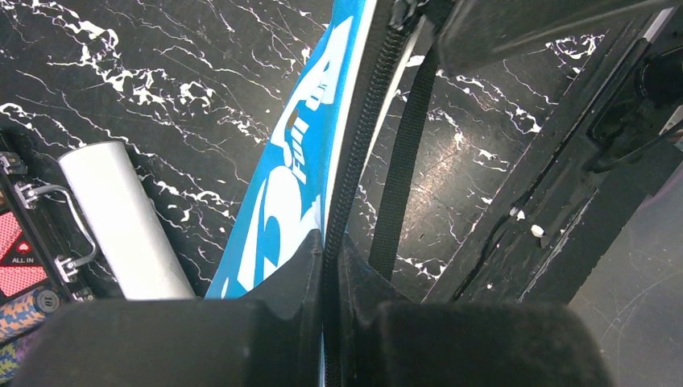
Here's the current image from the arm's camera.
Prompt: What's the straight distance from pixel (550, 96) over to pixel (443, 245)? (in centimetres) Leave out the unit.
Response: 22.3

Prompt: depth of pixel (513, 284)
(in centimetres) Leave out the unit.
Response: 43.7

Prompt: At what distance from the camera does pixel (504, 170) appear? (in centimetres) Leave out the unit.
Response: 42.6

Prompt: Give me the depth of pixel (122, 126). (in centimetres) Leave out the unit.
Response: 42.4

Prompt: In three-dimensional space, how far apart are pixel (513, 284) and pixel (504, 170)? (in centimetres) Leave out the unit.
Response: 14.3

